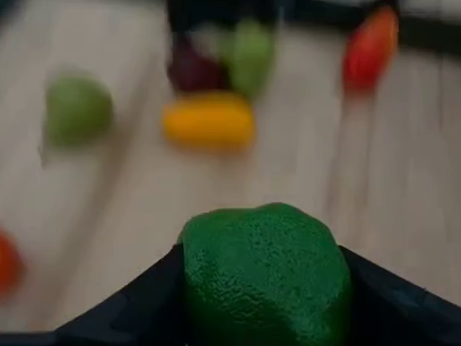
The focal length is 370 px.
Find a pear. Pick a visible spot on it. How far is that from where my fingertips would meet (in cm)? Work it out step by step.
Where the fingertips would meet: at (263, 266), depth ≈ 11.0 cm
Pear: at (80, 106), depth ≈ 41.8 cm
Ahead = object depth - fingertip depth = 41.8 - 11.0 = 30.8 cm
Right of the fingertips ≈ -18.1 cm
Down from the fingertips ≈ -12.8 cm
Distance = √(ahead² + right² + down²) = √(30.8² + (-18.1)² + (-12.8)²) = 37.9 cm
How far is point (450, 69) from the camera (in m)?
0.548
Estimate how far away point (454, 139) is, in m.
0.491
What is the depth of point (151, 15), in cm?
57.9
